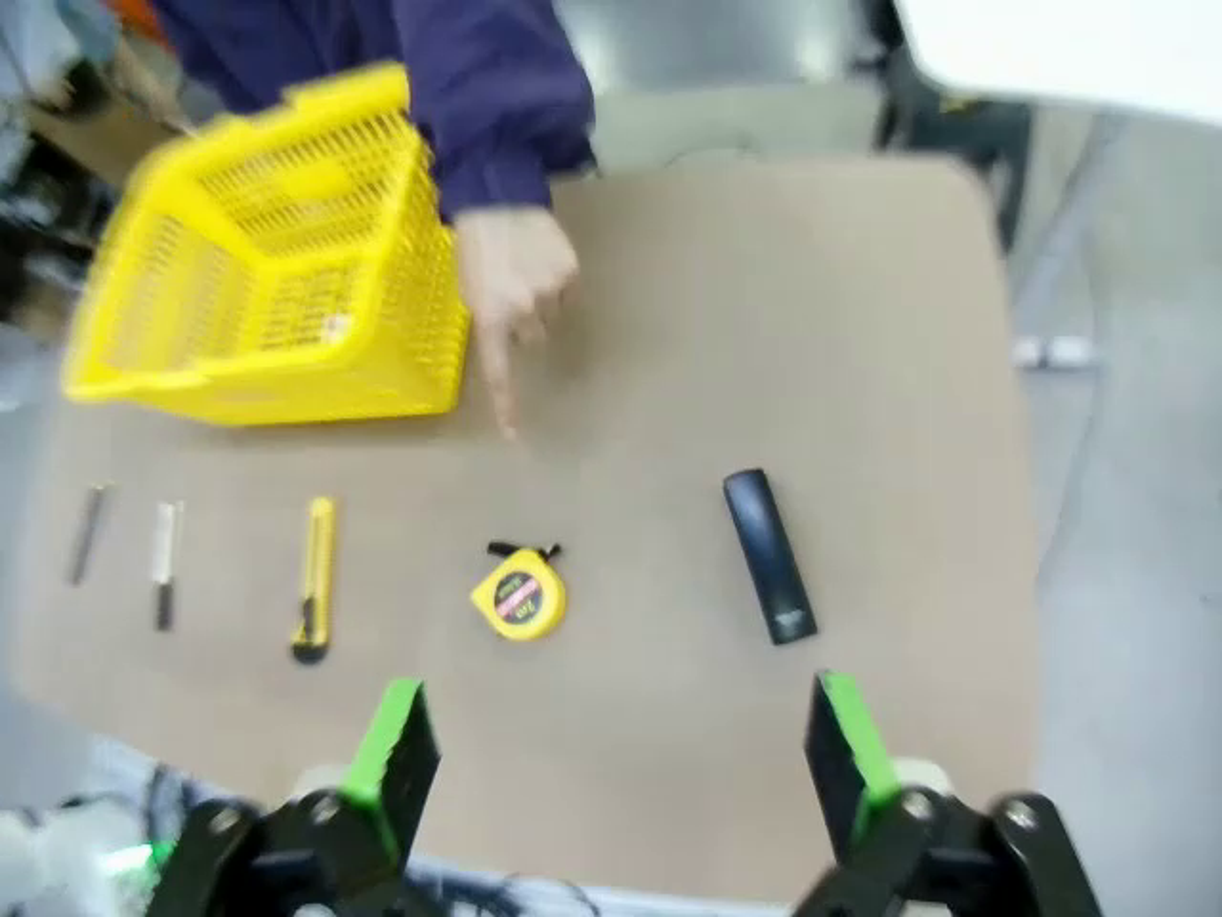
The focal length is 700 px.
[request] Before I do anything, I need to know how wide the tape measure near 520,600 is. No need to be exact. Write numbers in words.
[reply] Six centimetres.
[request] Find the distance between the tape measure near 520,600 and the camera. No need to be exact. Write numbers in words.
[reply] Fifty centimetres.
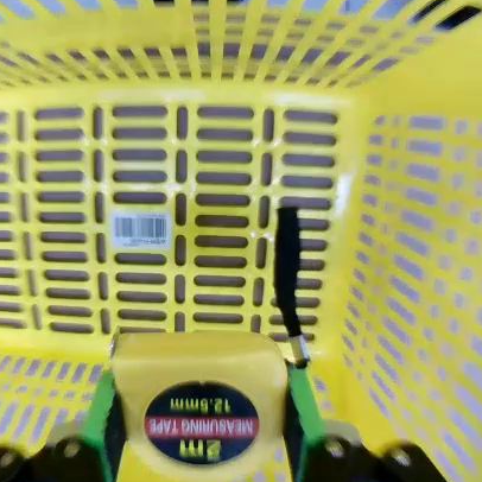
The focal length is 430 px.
[request] Before I do anything, I need to know how wide the barcode sticker near 133,230 is. No need to be exact. Write numbers in words.
[reply] Two centimetres.
[request] Find the distance between the yellow basket near 10,106 and the camera. No need to be exact. Write numbers in words.
[reply] Twenty-six centimetres.
